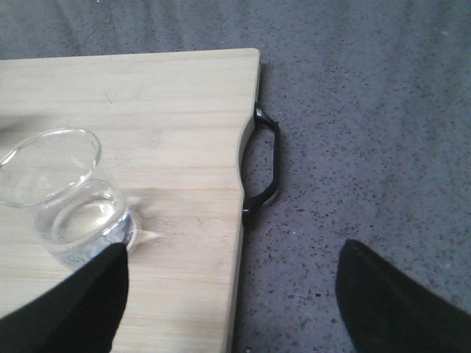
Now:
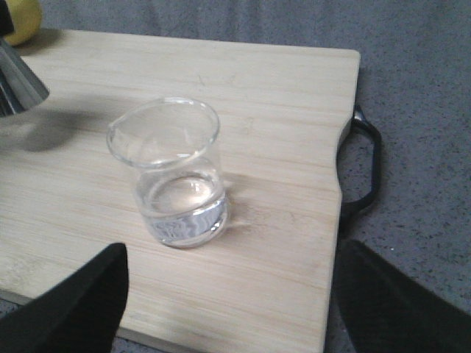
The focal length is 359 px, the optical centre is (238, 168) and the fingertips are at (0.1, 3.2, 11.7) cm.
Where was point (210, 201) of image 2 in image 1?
[113, 221]
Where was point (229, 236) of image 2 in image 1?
[140, 251]
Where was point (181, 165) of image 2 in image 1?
[73, 193]
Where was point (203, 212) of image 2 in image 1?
[109, 233]
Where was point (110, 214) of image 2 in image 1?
[21, 251]
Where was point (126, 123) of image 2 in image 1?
[7, 165]
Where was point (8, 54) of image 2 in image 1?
out of view
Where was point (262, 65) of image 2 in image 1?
[167, 74]
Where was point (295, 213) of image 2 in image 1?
[201, 217]
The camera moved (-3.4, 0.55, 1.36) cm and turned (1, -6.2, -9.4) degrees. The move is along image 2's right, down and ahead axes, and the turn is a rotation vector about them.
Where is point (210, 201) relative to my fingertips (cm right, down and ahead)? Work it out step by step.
Same point in image 1: (113, 221)
Lens distortion: small
Without the rotation = (113, 221) rotated by (-1, 6.2, 9.4) degrees = (148, 208)
Disparity in x = 148 - 210 = -62 px
Pixels from centre = 148 - 238 = -90 px
Depth = (focal length · move right - pixels from centre · move ahead) / disparity = (359 · (-3.4) - (-90) · 1.36) / (-62) = (-1220.6 - (-122.4)) / (-62) = -1098.2 / (-62) = 17.7 cm
Right of the camera = (x - centre x) · depth / focal length = (210 - 238) · 17.7 / 359 = -1.4 cm
Down from the camera = (y - centre y) · depth / focal length = (201 - 168) · 17.7 / 359 = 1.6 cm
From the fingertips = (right, down, depth) - fingertips = (-1.4, 1.6, 17.7) - (0.1, 3.2, 11.7) = (-1.5, -1.6, 6.0) cm
Between the fingers? no
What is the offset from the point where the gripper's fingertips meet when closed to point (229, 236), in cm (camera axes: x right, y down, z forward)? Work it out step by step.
Same point in image 1: (140, 251)
Lens distortion: small
Without the rotation = (140, 251) rotated by (-1, 6.2, 9.4) degrees = (168, 242)
Disparity in x = 168 - 229 = -61 px
Pixels from centre = 168 - 238 = -70 px
Depth = (focal length · move right - pixels from centre · move ahead) / disparity = (359 · (-3.4) - (-70) · 1.36) / (-61) = (-1220.6 - (-95.2)) / (-61) = -1125.4 / (-61) = 18.4 cm
Right of the camera = (x - centre x) · depth / focal length = (229 - 238) · 18.4 / 359 = -0.5 cm
Down from the camera = (y - centre y) · depth / focal length = (236 - 168) · 18.4 / 359 = 3.5 cm
From the fingertips = (right, down, depth) - fingertips = (-0.5, 3.5, 18.4) - (0.1, 3.2, 11.7) = (-0.6, 0.3, 6.7) cm
Between the fingers? no
